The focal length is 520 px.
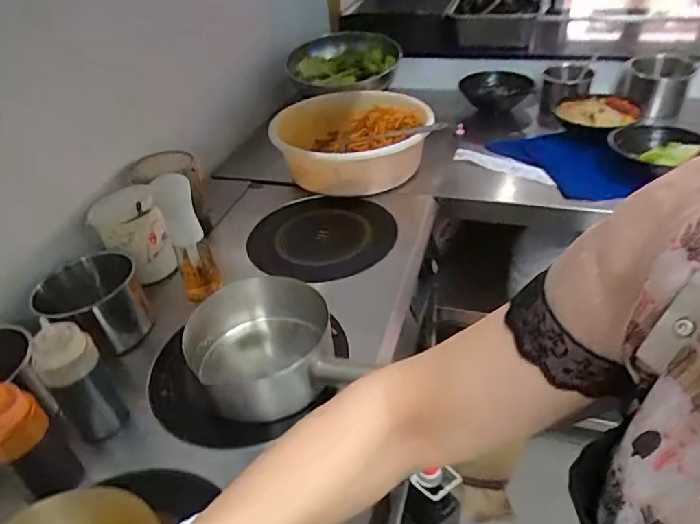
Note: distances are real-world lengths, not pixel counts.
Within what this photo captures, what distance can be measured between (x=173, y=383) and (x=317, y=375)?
0.791 feet

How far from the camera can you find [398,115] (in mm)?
1166

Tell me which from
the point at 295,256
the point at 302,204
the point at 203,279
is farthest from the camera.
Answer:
the point at 302,204

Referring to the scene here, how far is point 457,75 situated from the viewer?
4.472 feet

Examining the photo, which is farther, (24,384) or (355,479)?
(24,384)

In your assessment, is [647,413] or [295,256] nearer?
[647,413]

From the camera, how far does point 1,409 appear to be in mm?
530

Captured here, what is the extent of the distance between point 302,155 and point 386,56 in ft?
1.707

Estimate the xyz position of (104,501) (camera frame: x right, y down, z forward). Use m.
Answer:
(-0.266, 0.260, 0.567)

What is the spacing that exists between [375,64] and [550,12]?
552 mm

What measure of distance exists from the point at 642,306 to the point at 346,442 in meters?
0.190

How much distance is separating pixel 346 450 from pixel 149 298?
0.582 metres

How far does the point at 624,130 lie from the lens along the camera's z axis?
1.087 meters

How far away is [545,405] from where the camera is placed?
0.314 meters

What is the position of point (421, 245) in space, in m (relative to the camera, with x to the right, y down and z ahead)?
(0.133, -0.032, 0.979)

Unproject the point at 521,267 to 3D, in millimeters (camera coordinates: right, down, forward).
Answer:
(417, 14, 1271)

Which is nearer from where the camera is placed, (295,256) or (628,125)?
(295,256)

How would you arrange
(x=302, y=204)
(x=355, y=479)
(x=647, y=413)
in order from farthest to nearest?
(x=302, y=204) > (x=355, y=479) > (x=647, y=413)

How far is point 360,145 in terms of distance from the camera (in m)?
1.160

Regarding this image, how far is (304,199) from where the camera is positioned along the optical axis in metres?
1.064

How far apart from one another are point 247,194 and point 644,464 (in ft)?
3.087

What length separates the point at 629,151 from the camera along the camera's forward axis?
1.068 metres

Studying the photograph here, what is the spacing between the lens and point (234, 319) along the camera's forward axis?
801 millimetres
